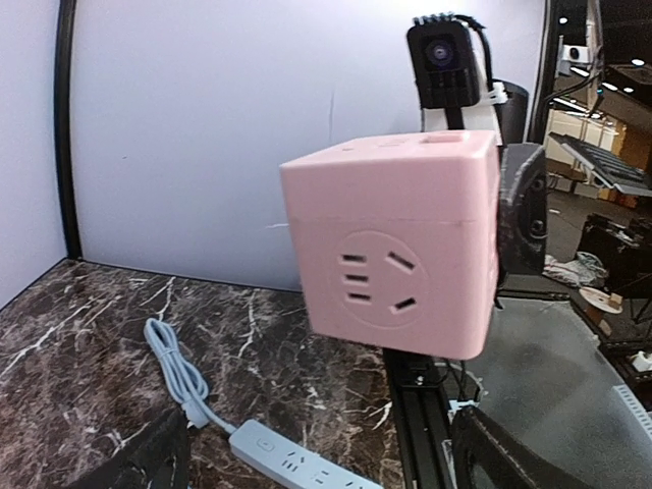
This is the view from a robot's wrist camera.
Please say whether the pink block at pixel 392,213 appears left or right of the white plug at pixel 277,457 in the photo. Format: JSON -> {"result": "right"}
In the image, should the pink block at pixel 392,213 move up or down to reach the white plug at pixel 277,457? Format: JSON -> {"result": "down"}
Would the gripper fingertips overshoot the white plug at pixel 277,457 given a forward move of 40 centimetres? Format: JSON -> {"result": true}
